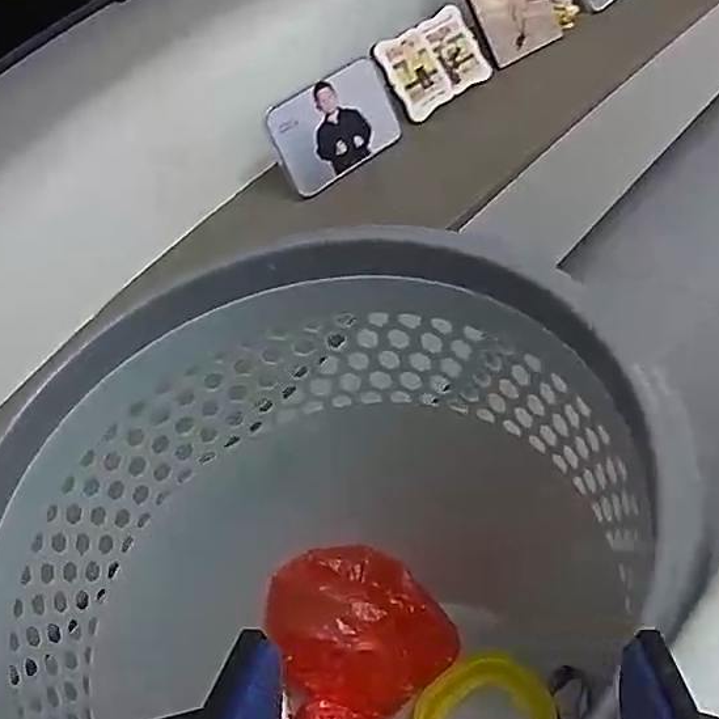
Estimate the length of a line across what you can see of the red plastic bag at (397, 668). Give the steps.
Physical size ≈ 9.5 cm
Opposite edges: (296, 699), (458, 651)
Size in pixels = √((458 - 296)² + (699 - 651)²) = 169 px
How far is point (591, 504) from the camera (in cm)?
31.5
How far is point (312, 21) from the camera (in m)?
0.92
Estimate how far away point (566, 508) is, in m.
0.33
